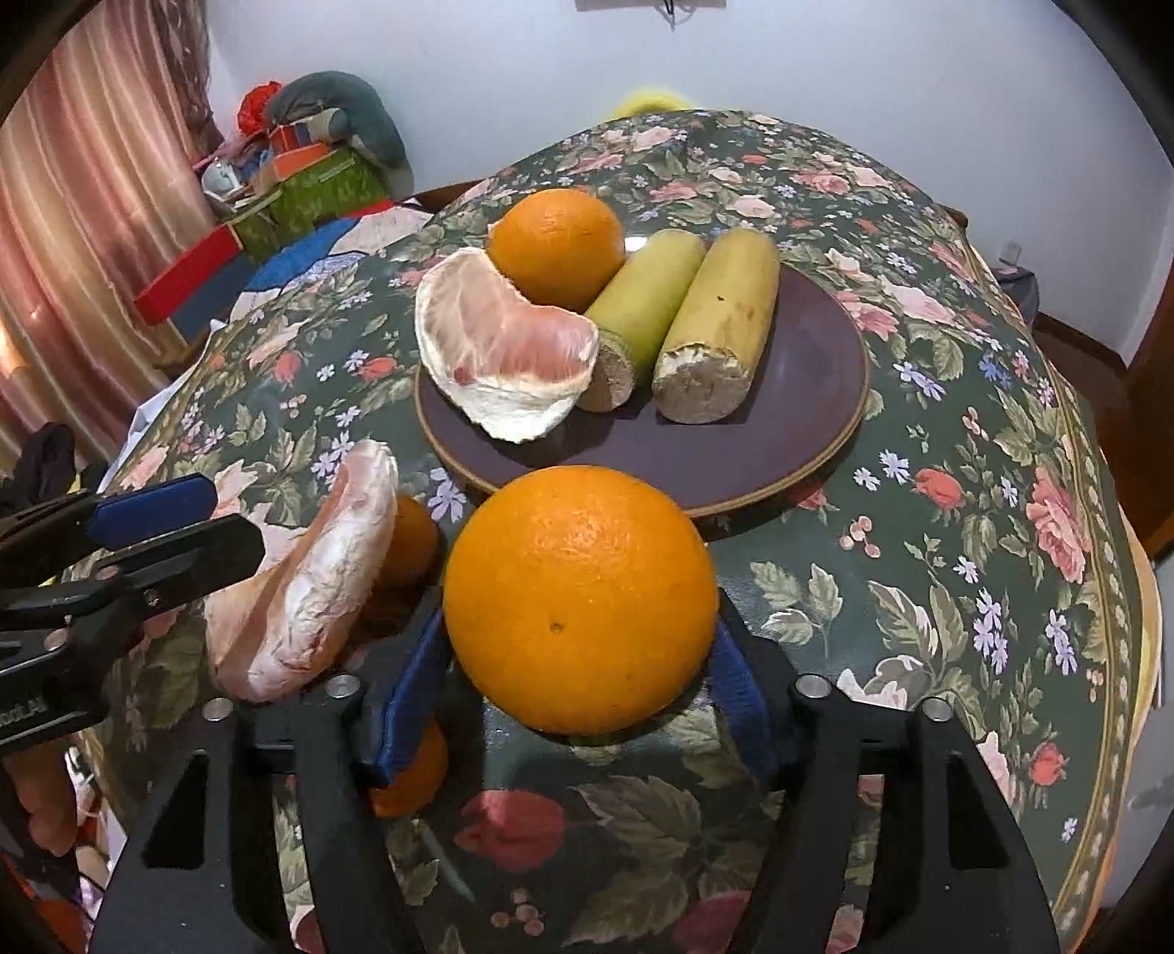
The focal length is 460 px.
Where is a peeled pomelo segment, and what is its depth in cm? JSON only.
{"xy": [515, 362], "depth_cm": 15.4}
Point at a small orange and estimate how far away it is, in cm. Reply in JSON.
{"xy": [580, 584], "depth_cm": 8.3}
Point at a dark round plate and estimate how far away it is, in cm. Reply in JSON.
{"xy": [805, 405], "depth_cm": 15.0}
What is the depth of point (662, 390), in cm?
15.3
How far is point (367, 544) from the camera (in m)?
0.110
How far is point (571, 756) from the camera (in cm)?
10.1
